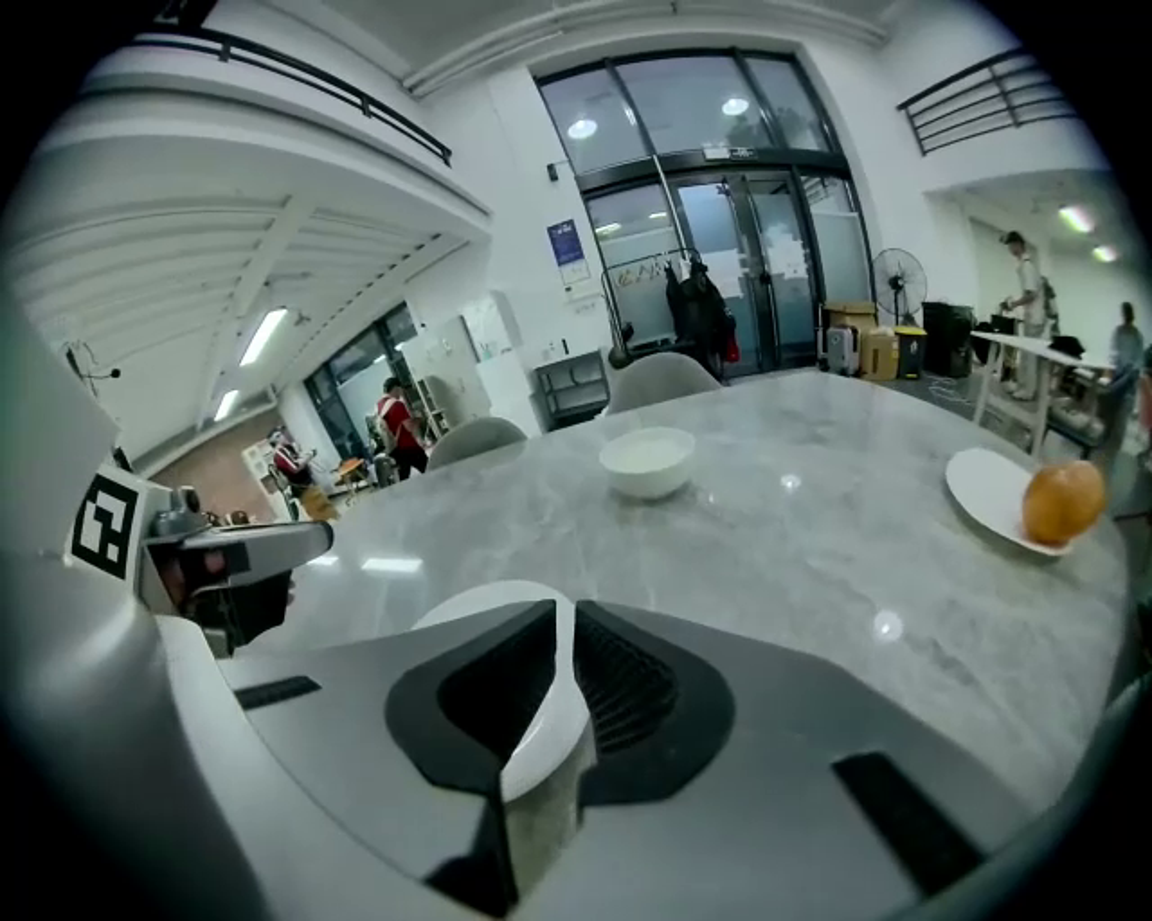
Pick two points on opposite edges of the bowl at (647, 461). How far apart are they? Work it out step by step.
True size: about 8.9 cm
Edge pixels: (600, 463), (692, 463)
Size in pixels = 692 - 600 = 92 px
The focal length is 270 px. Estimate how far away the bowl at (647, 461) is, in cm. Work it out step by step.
Depth = focal length * true size / size in pixels = 270 * 8.9 / 92 = 26.1 cm
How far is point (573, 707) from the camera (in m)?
0.12
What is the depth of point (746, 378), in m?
2.87
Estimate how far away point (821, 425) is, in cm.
28.7
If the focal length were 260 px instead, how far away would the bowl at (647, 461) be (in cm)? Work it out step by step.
Depth = focal length * true size / size in pixels = 260 * 8.9 / 92 = 25.2 cm
